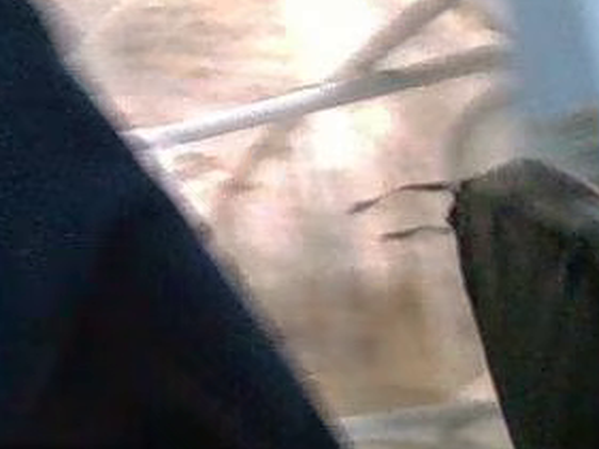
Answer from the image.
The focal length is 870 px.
Q1. What's the z-distance of point (197,424) from the camera?
(A) 9.9 centimeters
(B) 4.8 centimeters
A1. A

Q2. What's the z-distance of point (52,324) from the camera?
(A) 4.4 centimeters
(B) 2.4 centimeters
(C) 8.1 centimeters
A2. C

Q3. What's the z-distance of point (99,111) from the camera?
(A) 8.3 centimeters
(B) 5.3 centimeters
A3. A

